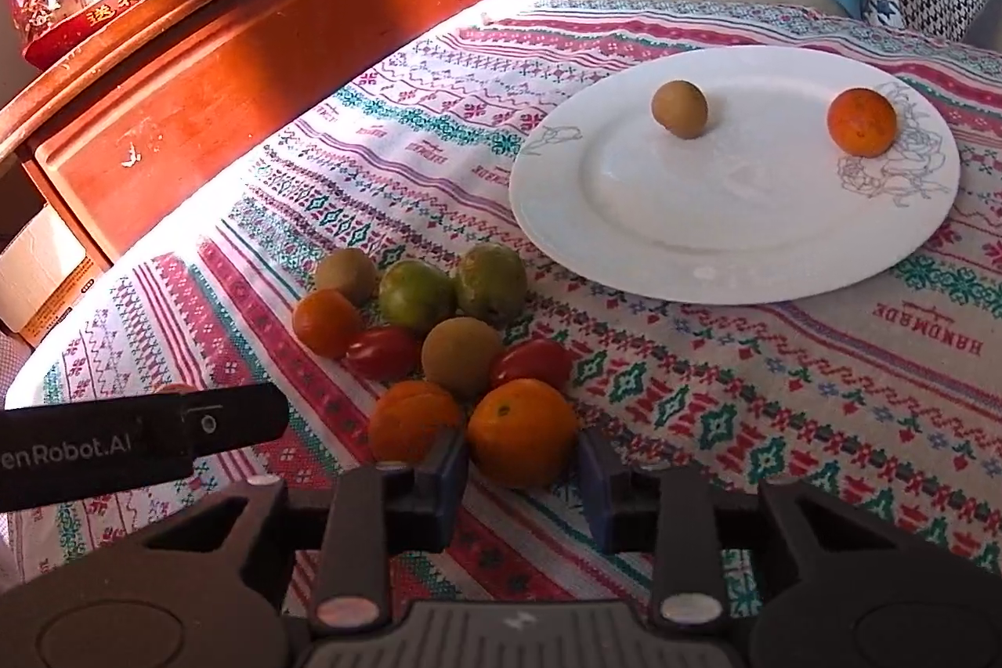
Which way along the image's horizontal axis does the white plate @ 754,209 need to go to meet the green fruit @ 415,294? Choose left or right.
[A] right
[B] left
[B]
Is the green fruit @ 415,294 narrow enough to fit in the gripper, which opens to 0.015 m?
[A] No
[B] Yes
[A]
